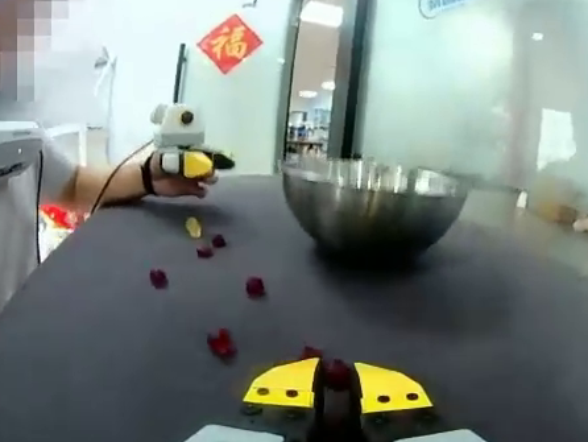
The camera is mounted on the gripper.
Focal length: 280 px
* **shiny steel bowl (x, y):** [379, 207]
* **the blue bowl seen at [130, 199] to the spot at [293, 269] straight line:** no blue bowl in this image
